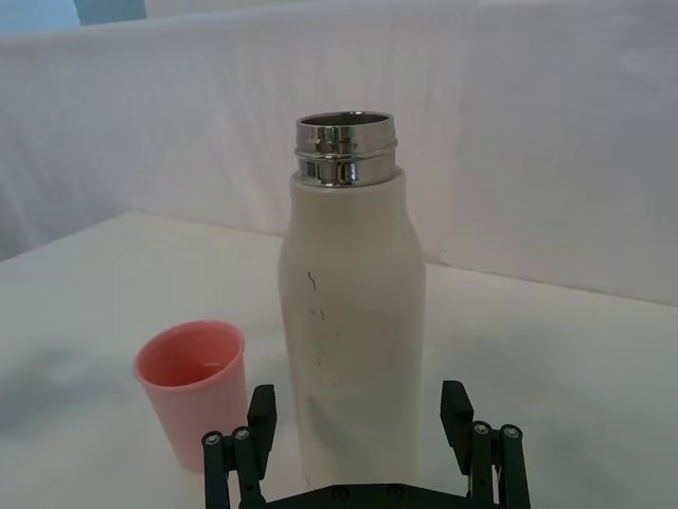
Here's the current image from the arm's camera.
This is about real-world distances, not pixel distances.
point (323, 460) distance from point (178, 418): 10 cm.
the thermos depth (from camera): 17 cm.
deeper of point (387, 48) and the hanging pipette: No hanging pipette visible.
